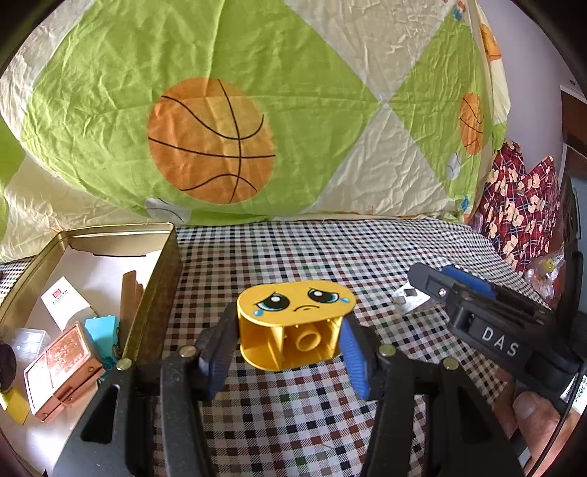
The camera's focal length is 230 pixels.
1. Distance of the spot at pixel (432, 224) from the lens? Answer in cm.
Measured from the camera, the spot at pixel (432, 224) is 40.8 centimeters away.
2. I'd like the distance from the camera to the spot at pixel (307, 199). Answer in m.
The spot at pixel (307, 199) is at a depth of 0.318 meters.
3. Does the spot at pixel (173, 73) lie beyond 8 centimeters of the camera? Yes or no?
yes
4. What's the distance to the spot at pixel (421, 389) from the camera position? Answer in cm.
Relative to the camera, the spot at pixel (421, 389) sits at a depth of 6.2 centimeters.
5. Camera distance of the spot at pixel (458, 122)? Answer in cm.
The spot at pixel (458, 122) appears at a camera distance of 31.6 centimeters.
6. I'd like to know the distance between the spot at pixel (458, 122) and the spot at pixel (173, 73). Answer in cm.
The 3D distance between the spot at pixel (458, 122) and the spot at pixel (173, 73) comes to 52.1 centimeters.
